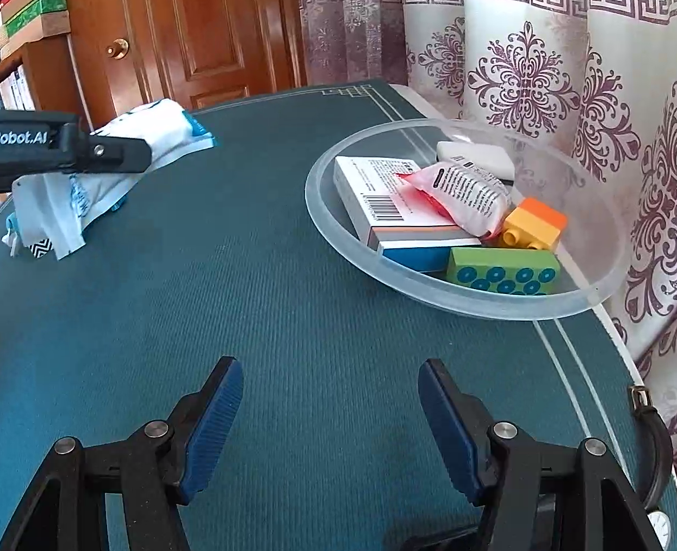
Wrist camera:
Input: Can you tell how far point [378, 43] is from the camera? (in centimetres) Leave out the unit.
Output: 48.9
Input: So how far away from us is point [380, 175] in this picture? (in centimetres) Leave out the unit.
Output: 21.4
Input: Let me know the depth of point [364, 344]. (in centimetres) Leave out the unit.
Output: 16.3
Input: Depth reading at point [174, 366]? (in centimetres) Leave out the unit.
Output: 15.9
